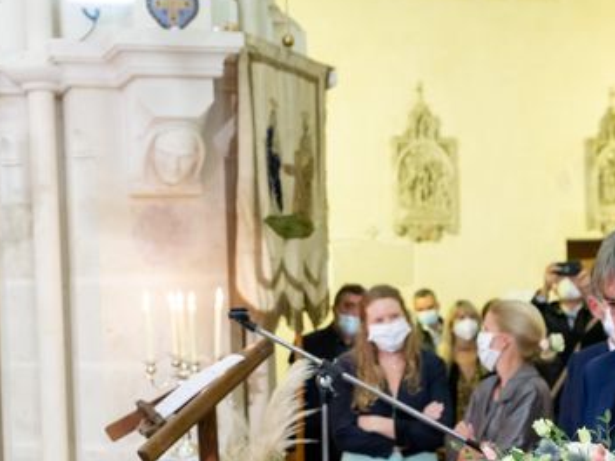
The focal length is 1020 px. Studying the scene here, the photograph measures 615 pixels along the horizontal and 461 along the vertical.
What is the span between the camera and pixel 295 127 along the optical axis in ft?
15.4

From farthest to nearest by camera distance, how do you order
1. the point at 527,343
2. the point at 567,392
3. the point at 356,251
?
the point at 356,251, the point at 527,343, the point at 567,392

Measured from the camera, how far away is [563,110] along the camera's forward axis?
11.9 meters

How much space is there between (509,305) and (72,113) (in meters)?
2.02

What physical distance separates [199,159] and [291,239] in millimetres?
566

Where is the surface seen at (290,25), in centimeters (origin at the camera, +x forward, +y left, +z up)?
(508, 9, 101)

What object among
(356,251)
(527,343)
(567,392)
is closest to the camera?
(567,392)

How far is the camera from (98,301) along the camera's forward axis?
172 inches

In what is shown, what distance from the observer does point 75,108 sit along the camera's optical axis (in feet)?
14.5

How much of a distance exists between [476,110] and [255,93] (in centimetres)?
749

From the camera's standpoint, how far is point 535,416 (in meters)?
3.76

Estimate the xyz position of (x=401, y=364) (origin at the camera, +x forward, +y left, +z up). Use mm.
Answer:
(4203, -388, -554)

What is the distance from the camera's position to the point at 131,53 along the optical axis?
13.6 feet

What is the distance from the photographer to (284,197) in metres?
4.58

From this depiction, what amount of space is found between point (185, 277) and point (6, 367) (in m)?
1.04

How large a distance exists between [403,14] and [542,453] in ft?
32.1

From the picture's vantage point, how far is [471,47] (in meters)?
11.5

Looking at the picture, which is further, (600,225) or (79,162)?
(600,225)

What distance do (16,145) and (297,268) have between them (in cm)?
138

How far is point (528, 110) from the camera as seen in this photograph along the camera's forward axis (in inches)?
462

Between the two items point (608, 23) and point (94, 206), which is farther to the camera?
point (608, 23)

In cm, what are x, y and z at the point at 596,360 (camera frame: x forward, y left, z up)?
(250, -70, -32)

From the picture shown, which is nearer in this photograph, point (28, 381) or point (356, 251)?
point (28, 381)
